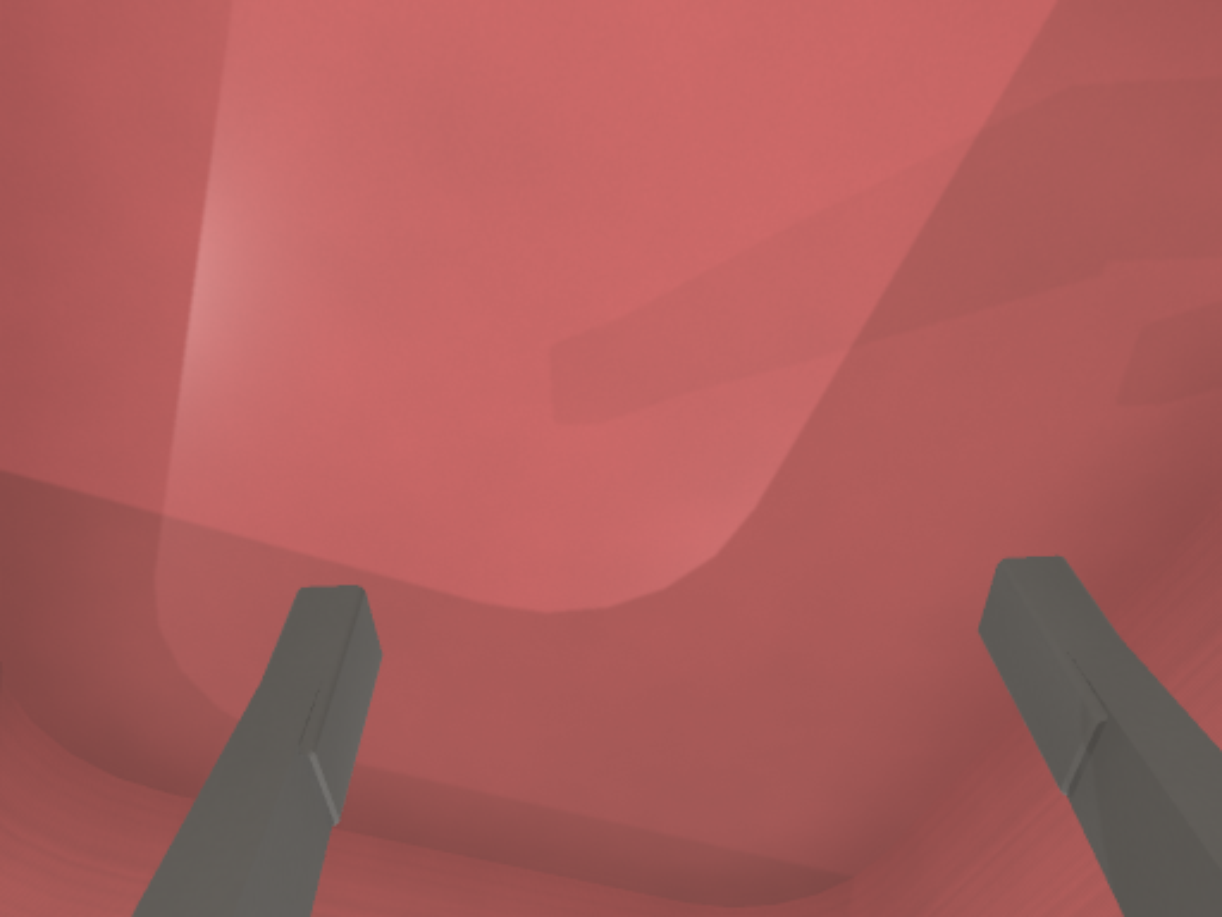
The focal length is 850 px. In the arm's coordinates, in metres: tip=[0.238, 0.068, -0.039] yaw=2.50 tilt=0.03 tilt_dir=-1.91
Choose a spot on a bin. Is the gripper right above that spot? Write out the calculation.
Bin: at (600, 431)
Where the gripper would land: (661, 450)
Error right in the image ~ -0.011 m
Error up in the image ~ 0.004 m
Image right, in the arm's axes = (cos(yaw), sin(yaw)) = (cos(2.50), sin(2.50)) = (-0.801, 0.598)
Image up, in the arm's axes = (-sin(yaw), cos(yaw)) = (-0.598, -0.801)
Move = error right * image right + error up * image up = -0.011 * (-0.801, 0.598) + 0.004 * (-0.598, -0.801) = (0.006, -0.010) m
Goal = tip + move = (0.238, 0.068) + (0.006, -0.010) = (0.244, 0.058) m
Distance to move = sqrt(0.006**2 + (-0.010)**2) = 0.012 m
Lined up (within 0.02 m)? 0.012 < 0.02, so yes
